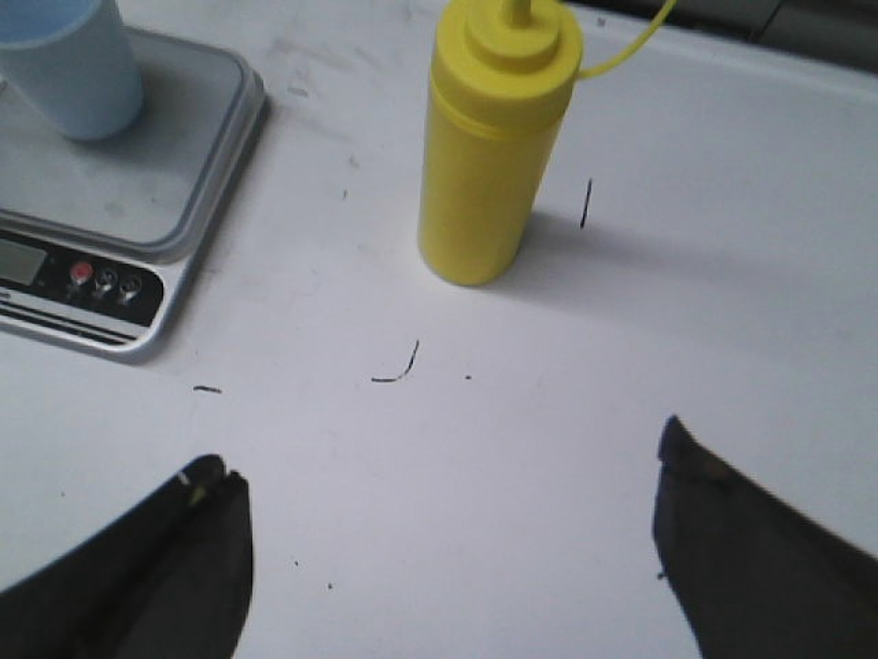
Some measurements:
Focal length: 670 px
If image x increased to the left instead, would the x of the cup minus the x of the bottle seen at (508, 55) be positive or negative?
Positive.

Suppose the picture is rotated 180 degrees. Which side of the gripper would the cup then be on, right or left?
Right.

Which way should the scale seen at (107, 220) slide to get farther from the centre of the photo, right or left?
Left.

